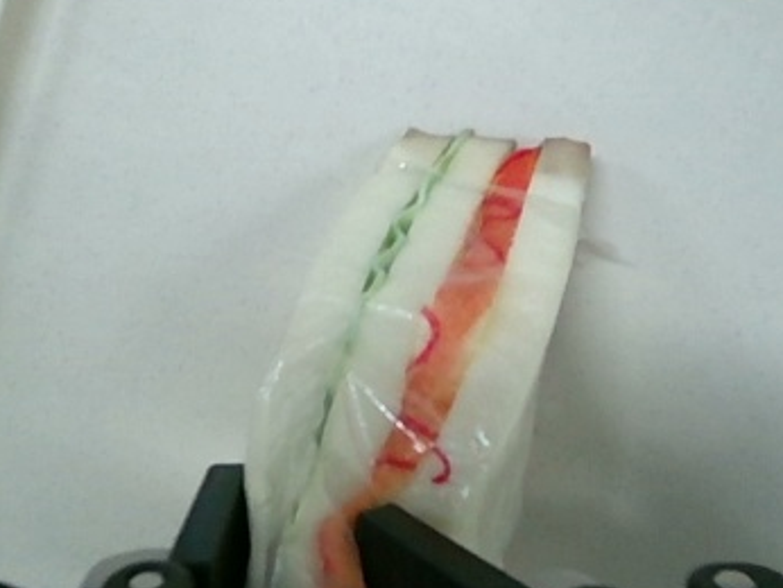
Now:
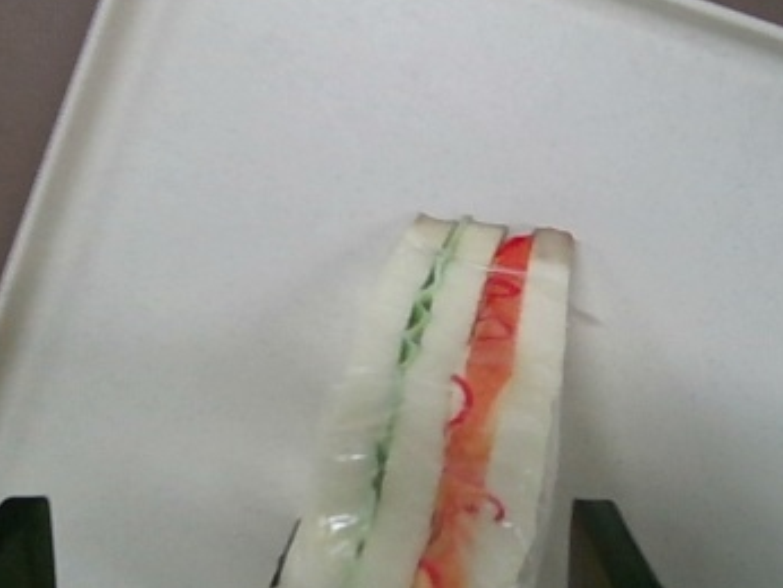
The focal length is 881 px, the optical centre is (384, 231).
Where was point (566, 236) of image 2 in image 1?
[583, 147]
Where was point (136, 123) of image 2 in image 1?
[76, 36]
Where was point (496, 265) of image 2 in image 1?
[495, 184]
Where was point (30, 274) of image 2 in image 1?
out of view
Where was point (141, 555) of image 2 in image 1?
[101, 537]
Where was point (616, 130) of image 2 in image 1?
[640, 17]
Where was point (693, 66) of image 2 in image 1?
out of view
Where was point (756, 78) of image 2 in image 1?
out of view
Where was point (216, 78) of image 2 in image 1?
out of view
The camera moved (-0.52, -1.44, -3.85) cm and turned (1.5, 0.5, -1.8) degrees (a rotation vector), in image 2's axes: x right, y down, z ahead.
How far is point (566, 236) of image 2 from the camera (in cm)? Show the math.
Match in image 1: (583, 147)
Lens distortion: small
Corrected for the turn = (583, 147) rotated by (-1.5, -0.5, 1.8) degrees = (577, 176)
Shift in y = 176 - 236 = -60 px
Pixels from centre = 176 - 231 = -55 px
Depth = (focal length · move down - pixels from centre · move ahead) / shift = (881 · (-1.44) - (-55) · (-3.85)) / (-60) = (-1268.64 - 211.75) / (-60) = -1480.39 / (-60) = 24.7 cm
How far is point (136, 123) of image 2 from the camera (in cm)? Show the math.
Match in image 1: (76, 36)
Lens distortion: small
Corrected for the turn = (76, 36) rotated by (-1.5, -0.5, 1.8) degrees = (75, 50)
Shift in y = 50 - 123 = -73 px
Pixels from centre = 50 - 231 = -181 px
Depth = (focal length · move down - pixels from centre · move ahead) / shift = (881 · (-1.44) - (-181) · (-3.85)) / (-73) = (-1268.64 - 696.85) / (-73) = -1965.49 / (-73) = 26.9 cm
